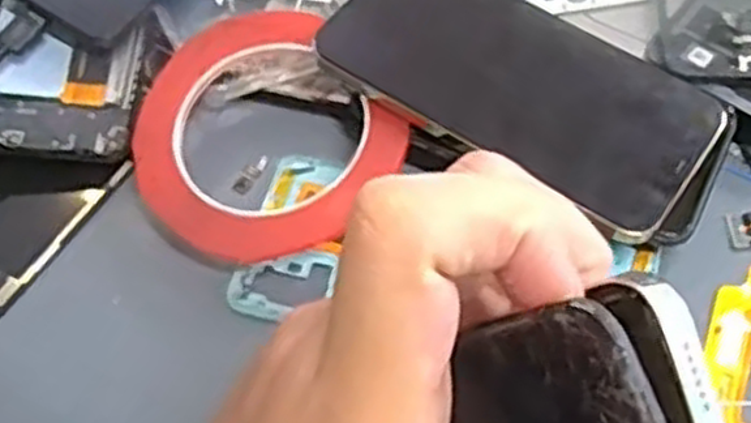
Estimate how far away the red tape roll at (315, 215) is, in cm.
38.8
